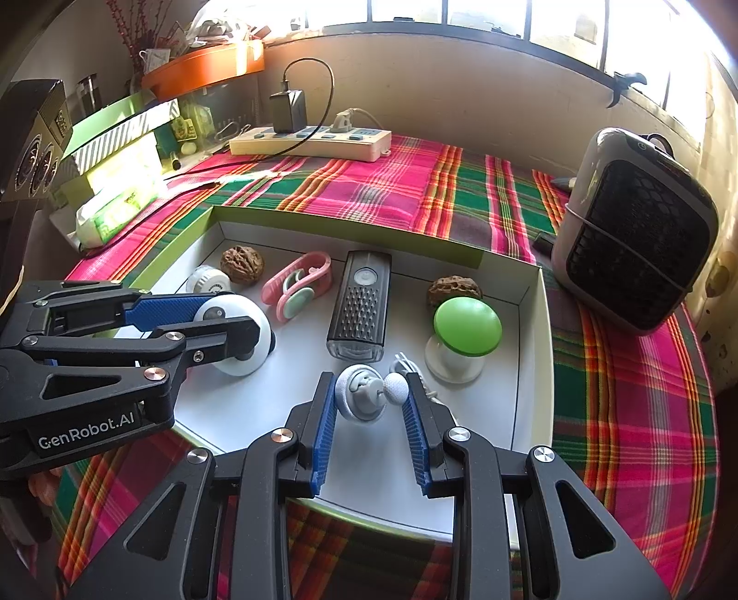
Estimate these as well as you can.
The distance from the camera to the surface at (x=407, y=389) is 102 millimeters.
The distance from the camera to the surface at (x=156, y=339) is 81 millimeters.
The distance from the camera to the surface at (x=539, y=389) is 108 millimeters.
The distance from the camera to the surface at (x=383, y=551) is 88 millimeters.
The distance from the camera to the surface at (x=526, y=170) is 343 millimeters.
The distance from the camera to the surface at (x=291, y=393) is 135 millimeters.
